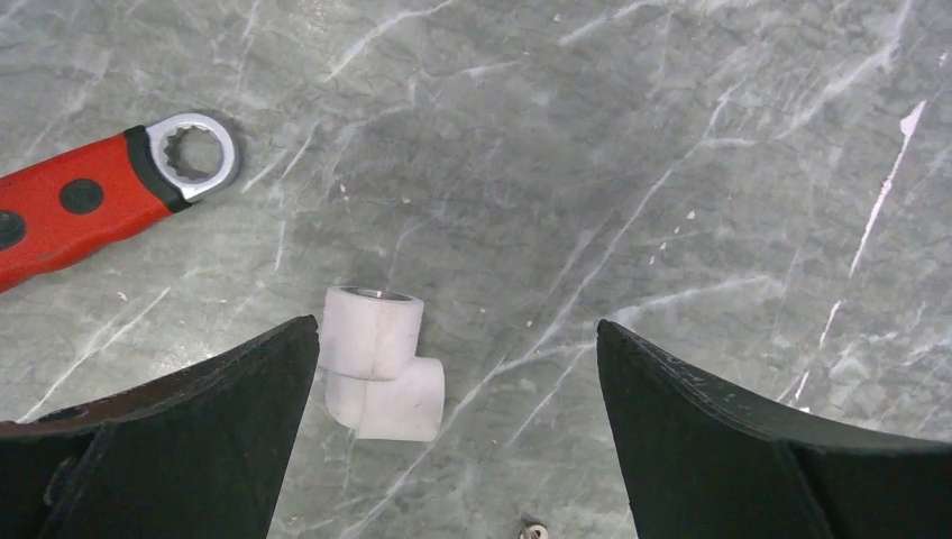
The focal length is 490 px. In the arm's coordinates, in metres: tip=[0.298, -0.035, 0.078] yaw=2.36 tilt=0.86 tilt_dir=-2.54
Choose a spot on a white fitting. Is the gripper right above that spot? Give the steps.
White fitting: at (391, 410)
Spot straight below the gripper: (428, 305)
Gap right in the picture: about -0.018 m
Gap up in the picture: about -0.036 m
Picture right, in the arm's axes = (cos(yaw), sin(yaw)) = (cos(2.36), sin(2.36)) = (-0.710, 0.704)
Picture up, in the arm's axes = (-sin(yaw), cos(yaw)) = (-0.704, -0.710)
Move = gap right * picture right + gap up * picture up = -0.018 * (-0.710, 0.704) + (-0.036) * (-0.704, -0.710) = (0.038, 0.013) m
Goal = tip + move = (0.298, -0.035) + (0.038, 0.013) = (0.336, -0.022) m
Length of the move = sqrt(0.038^2 + 0.013^2) = 0.040 m
Lined up (within 0.02 m)? 0.040 >= 0.02, so no
